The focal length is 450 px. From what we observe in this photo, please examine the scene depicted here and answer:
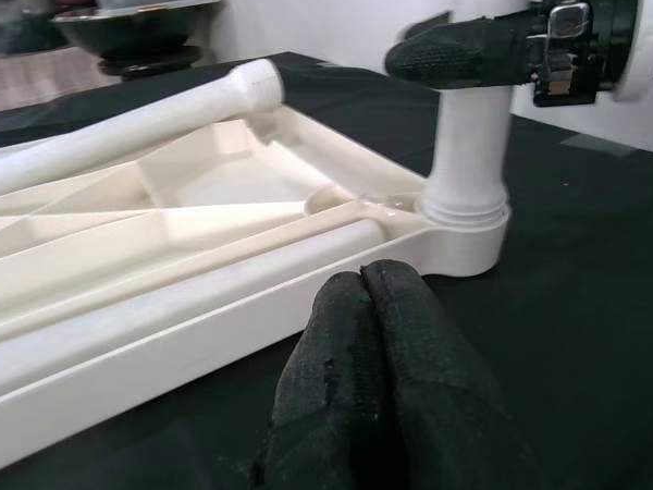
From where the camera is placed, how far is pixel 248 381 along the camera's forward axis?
217mm

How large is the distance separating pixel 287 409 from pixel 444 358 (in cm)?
2.4

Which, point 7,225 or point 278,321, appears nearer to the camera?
point 278,321

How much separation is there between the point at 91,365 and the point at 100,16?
0.95 meters

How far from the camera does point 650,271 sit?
0.26 meters

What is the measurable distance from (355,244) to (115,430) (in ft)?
0.50

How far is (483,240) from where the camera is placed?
0.821ft

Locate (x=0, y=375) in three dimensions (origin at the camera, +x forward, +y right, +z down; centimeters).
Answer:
(18.5, -13.5, 5.4)

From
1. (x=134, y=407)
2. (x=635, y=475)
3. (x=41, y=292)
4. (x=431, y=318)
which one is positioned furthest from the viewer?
(x=41, y=292)

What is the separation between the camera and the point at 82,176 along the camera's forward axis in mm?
359

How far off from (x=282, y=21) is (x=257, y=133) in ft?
1.59

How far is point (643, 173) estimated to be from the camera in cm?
36.3

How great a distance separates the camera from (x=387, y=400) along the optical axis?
62mm

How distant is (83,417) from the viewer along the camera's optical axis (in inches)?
7.56

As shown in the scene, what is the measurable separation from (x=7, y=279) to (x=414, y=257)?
0.24 meters

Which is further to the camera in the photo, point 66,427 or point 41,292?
point 41,292

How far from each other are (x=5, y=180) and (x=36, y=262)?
131 millimetres

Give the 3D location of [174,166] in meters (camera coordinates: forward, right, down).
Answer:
(0.402, -0.138, -0.073)

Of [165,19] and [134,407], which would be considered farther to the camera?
[165,19]

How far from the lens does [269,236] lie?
259 millimetres

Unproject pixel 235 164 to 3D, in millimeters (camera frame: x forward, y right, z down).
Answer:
(423, -87, -78)

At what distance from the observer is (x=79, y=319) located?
8.39 inches

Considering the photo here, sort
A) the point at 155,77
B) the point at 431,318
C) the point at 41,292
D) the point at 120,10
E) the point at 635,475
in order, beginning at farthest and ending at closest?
the point at 120,10 → the point at 155,77 → the point at 41,292 → the point at 635,475 → the point at 431,318
